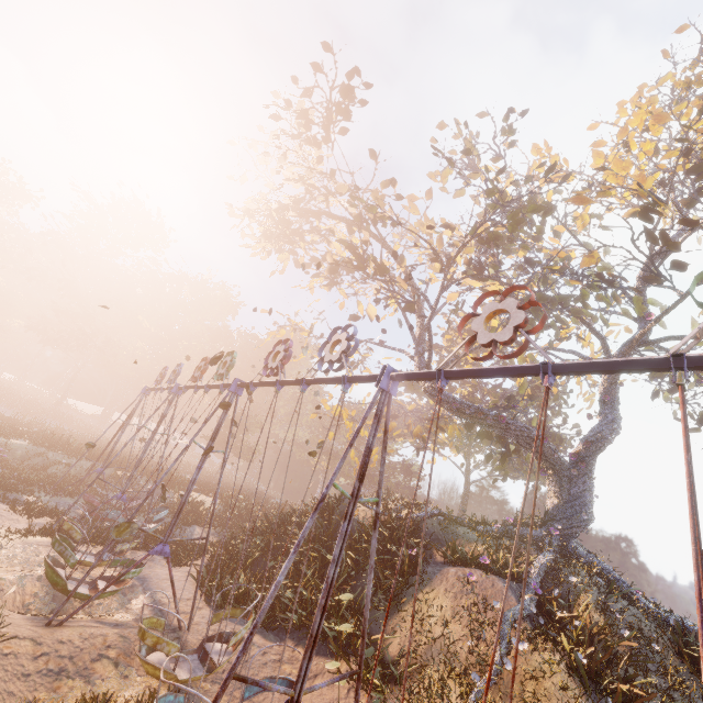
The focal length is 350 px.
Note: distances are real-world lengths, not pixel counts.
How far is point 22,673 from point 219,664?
10.9 ft

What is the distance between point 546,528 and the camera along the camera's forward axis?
1594 cm

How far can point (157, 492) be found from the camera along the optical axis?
22.5 meters

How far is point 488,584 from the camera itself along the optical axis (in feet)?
36.9

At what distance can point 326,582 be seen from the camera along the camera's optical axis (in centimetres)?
464

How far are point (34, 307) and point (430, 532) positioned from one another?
286ft

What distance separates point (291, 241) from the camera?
977 inches

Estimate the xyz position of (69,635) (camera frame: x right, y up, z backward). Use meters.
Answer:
(-5.73, -5.78, -7.15)

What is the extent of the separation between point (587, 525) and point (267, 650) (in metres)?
14.1

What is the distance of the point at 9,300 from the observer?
5791cm

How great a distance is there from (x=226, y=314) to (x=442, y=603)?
75.4 m

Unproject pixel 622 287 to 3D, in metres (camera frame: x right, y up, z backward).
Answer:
(11.67, 2.77, -15.15)

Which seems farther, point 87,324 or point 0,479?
point 87,324

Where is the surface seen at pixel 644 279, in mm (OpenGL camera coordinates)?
(12941, 3181, -15539)

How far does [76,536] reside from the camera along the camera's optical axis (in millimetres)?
10500

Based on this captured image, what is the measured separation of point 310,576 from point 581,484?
1308 centimetres

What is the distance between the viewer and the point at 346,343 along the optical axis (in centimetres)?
714

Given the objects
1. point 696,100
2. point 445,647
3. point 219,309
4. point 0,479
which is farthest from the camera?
point 219,309

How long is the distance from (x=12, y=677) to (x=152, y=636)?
6.91 feet

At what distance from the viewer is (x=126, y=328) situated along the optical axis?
6209 centimetres

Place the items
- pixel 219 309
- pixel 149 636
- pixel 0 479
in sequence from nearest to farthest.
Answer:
pixel 149 636 → pixel 0 479 → pixel 219 309

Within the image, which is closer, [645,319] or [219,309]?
[645,319]

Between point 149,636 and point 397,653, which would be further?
point 397,653
